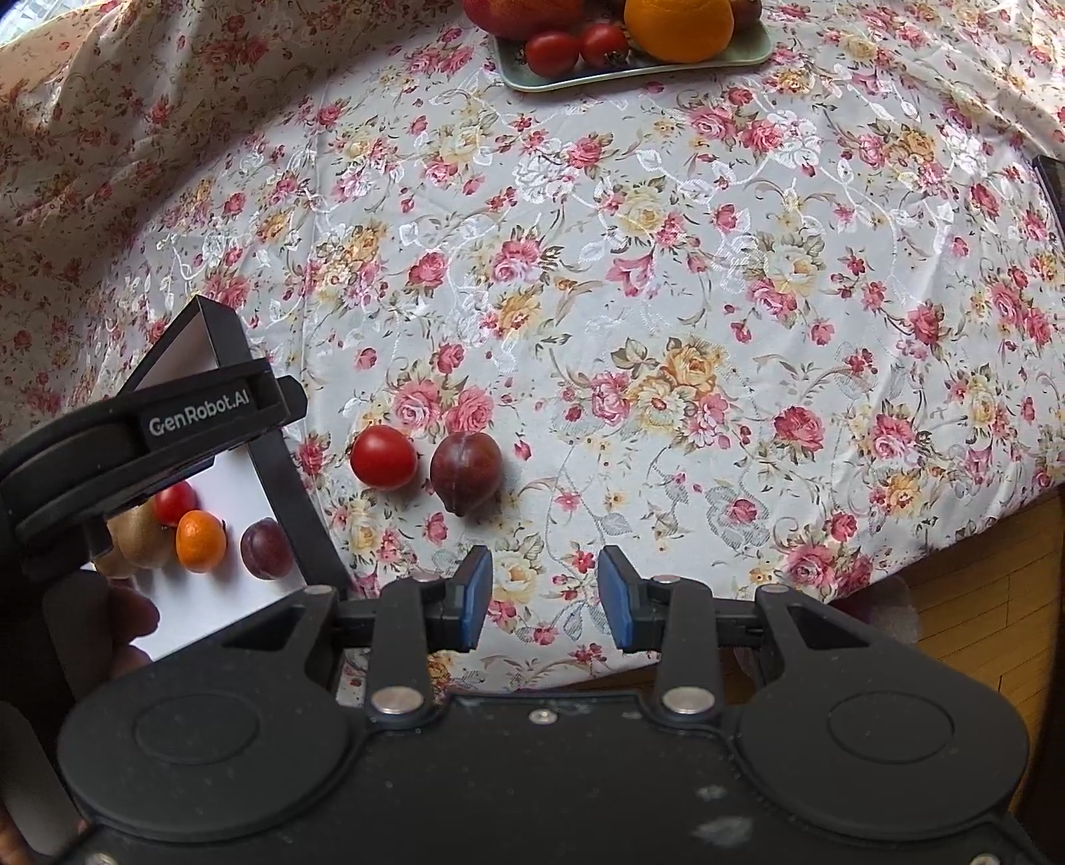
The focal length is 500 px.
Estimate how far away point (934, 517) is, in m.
0.209
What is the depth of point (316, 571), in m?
0.238
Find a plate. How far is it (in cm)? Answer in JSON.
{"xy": [752, 46], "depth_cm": 22.6}
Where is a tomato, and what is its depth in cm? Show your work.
Location: (383, 458)
Edges: (374, 487), (394, 428)
Apparent size = √((394 − 374)² + (487 − 428)²) = 62 px
True size ≈ 3.1 cm
Depth = focal length × true size / apparent size = 500 × 3.1 / 62 = 25.0 cm
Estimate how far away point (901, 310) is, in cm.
21.1
